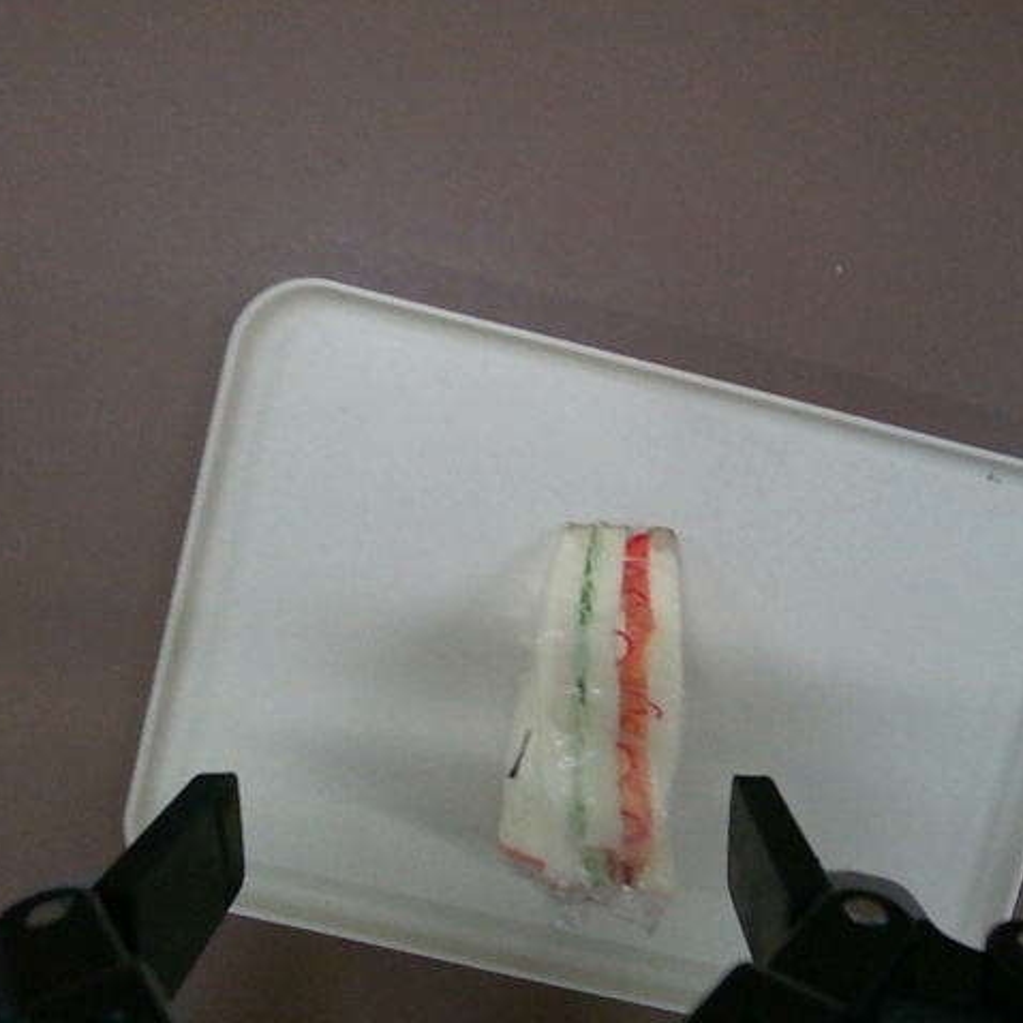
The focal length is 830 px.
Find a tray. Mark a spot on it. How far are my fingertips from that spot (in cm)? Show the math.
Where the fingertips would meet: at (492, 786), depth ~ 16.3 cm
Tray: at (893, 589), depth ~ 35.5 cm
Forward = object depth - fingertip depth = 35.5 - 16.3 = 19.2 cm
Right of the fingertips ~ 15.8 cm
Down from the fingertips ~ -2.3 cm
Total distance = sqrt(forward**2 + right**2 + down**2) = sqrt(19.2**2 + 15.8**2 + (-2.3)**2) = 25.0 cm
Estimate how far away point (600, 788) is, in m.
0.280
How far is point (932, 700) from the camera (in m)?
0.358
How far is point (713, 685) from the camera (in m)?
0.356
